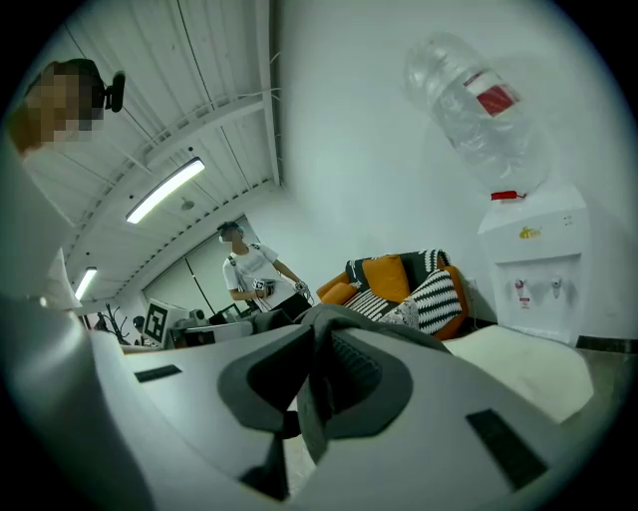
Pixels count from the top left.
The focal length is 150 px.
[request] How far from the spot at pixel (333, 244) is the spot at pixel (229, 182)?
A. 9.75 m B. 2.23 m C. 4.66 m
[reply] B
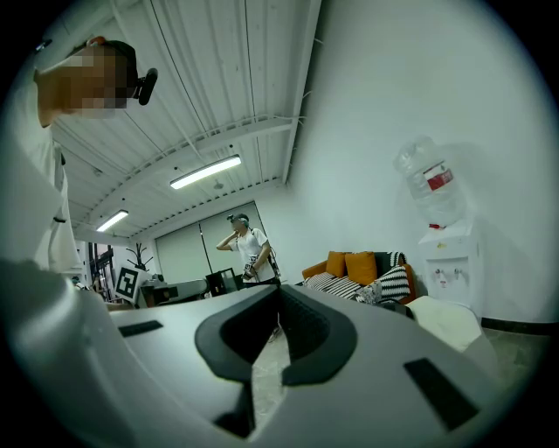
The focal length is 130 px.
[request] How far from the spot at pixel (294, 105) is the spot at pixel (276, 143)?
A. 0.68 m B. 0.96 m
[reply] B
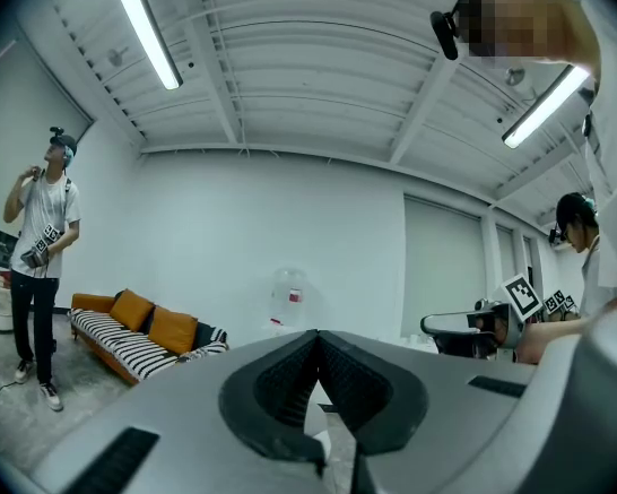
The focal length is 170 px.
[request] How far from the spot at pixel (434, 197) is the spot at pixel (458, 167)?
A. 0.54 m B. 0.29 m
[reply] A
